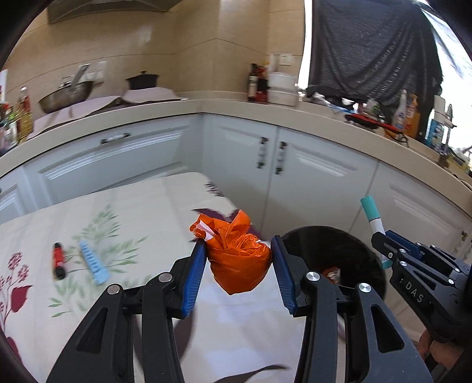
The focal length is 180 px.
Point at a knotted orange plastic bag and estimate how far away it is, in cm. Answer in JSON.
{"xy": [239, 259], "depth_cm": 9.9}
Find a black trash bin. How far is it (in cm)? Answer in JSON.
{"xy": [325, 247], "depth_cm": 41.8}
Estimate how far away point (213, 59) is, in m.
0.727
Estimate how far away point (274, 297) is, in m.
0.189
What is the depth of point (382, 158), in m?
0.350
